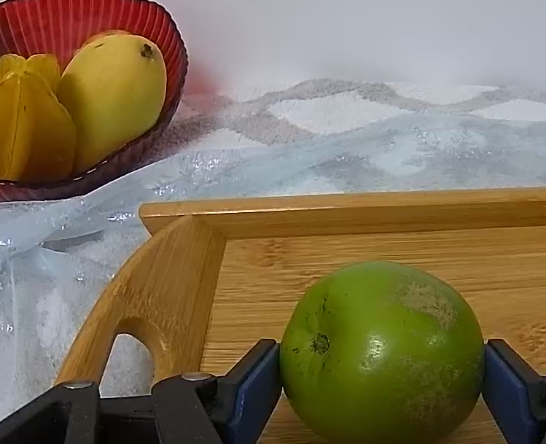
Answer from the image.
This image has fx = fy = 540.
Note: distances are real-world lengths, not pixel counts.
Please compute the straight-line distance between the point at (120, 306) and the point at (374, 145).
0.230 m
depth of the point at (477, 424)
0.166 m
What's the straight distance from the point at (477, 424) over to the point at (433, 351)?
0.064 m
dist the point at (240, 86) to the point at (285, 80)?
0.046 m
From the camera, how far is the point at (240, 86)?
0.547 m
